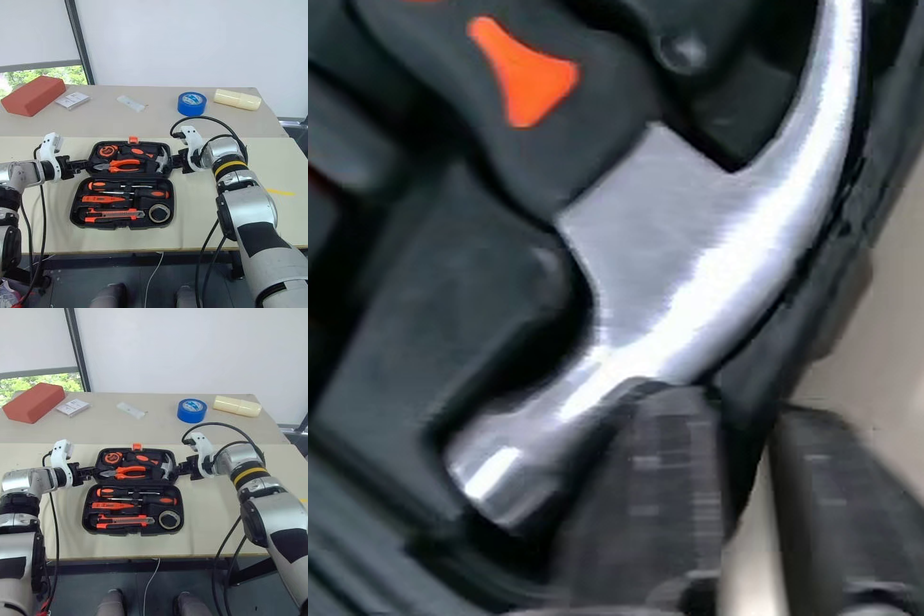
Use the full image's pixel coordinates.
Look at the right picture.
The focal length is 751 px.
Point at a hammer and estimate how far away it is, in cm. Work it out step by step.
Pixel: (692, 286)
Edges: (613, 171), (758, 317)
Span in the image = √((758 − 613)² + (317 − 171)²) = 206 px
True span ≈ 2.5 cm
Distance from the camera = focal length × true span / span in the image = 751 × 2.5 / 206 = 9.1 cm
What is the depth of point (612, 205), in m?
0.09
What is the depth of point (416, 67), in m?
0.10
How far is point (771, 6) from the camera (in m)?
0.09
